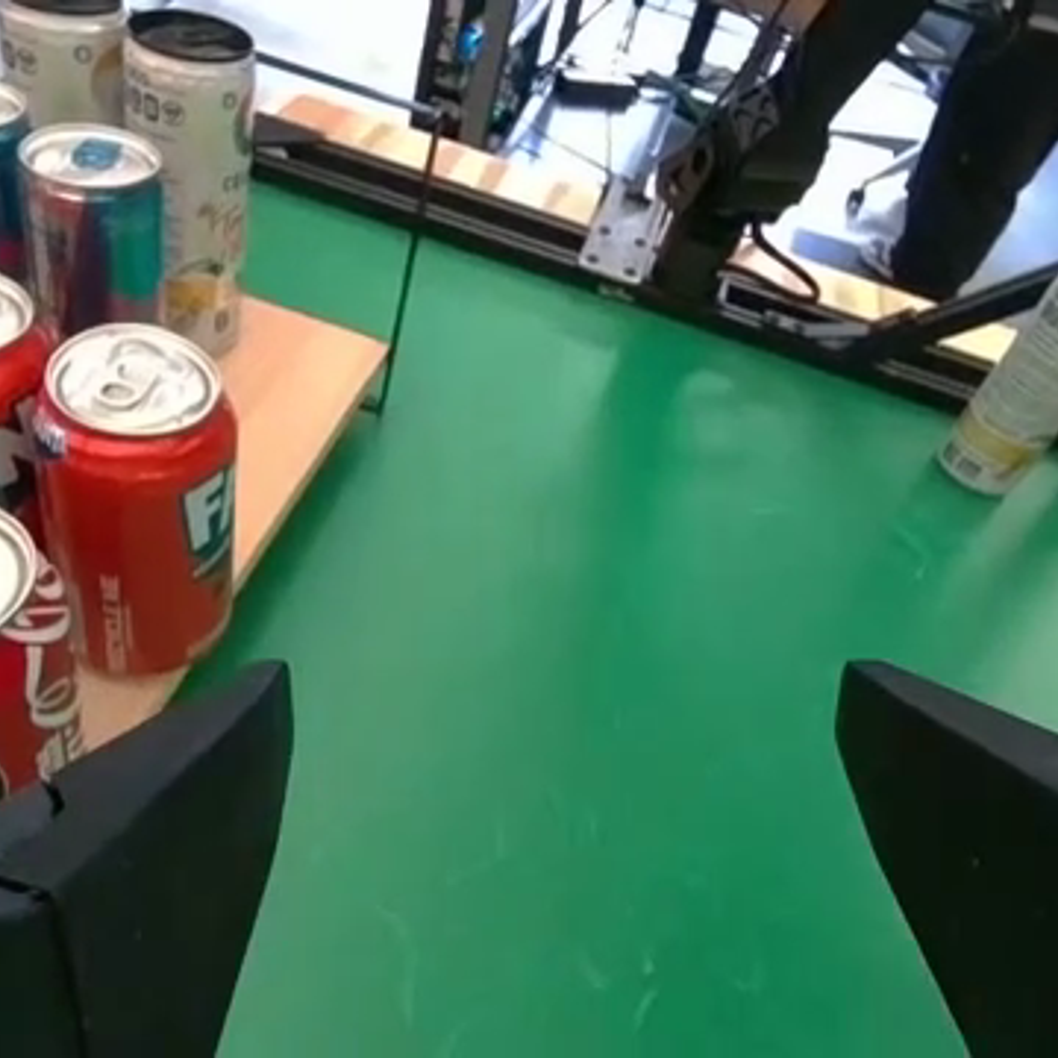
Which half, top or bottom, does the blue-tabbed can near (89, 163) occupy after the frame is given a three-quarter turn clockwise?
bottom
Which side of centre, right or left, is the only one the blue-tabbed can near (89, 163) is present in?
left
